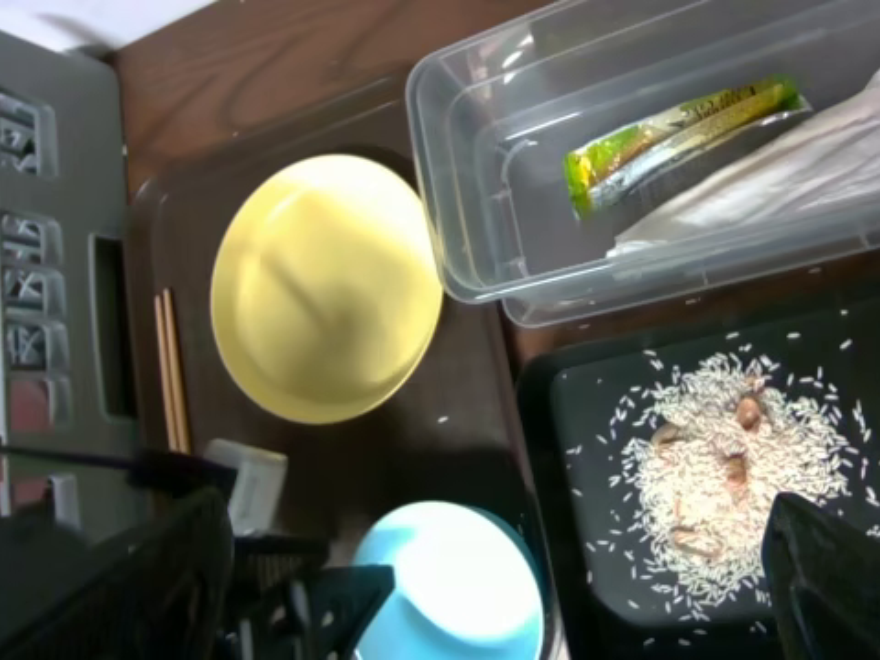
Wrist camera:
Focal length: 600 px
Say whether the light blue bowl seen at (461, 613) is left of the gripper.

Yes.

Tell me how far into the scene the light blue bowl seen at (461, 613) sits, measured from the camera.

364 millimetres.

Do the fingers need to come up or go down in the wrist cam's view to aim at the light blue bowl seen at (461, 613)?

Down.

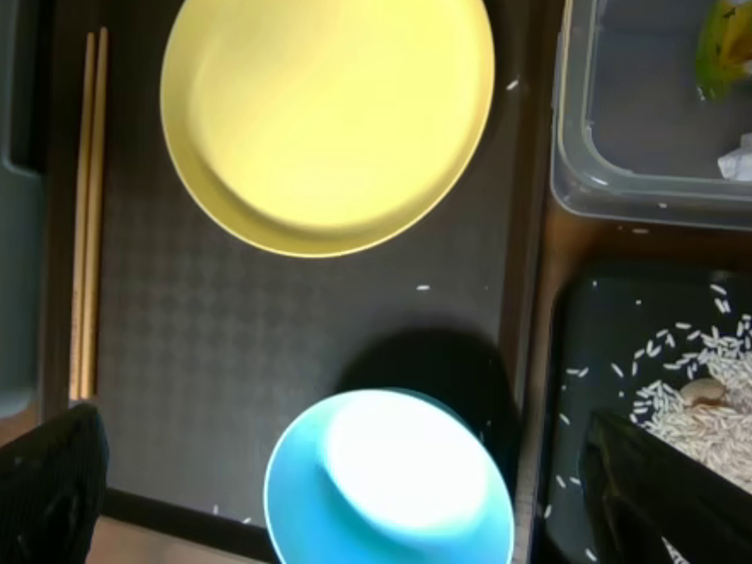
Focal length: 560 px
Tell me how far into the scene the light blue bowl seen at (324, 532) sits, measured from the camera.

287 millimetres.

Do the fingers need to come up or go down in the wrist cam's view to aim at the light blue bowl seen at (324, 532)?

Down.

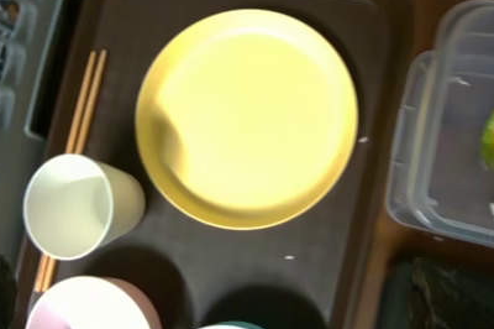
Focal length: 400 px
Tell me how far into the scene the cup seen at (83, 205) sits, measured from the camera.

354 millimetres.

